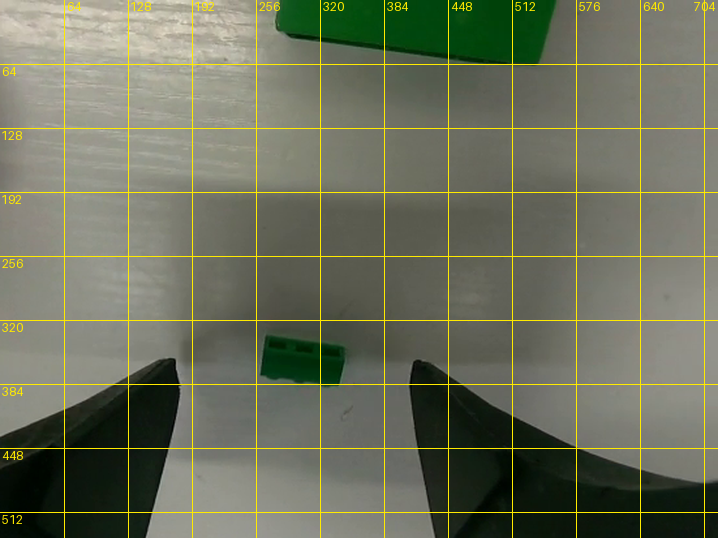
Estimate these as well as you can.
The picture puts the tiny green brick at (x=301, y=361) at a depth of 6 inches.
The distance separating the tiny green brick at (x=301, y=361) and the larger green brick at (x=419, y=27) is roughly 4 inches.
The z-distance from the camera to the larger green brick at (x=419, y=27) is 3 inches.
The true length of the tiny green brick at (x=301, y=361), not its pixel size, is 1 inch.
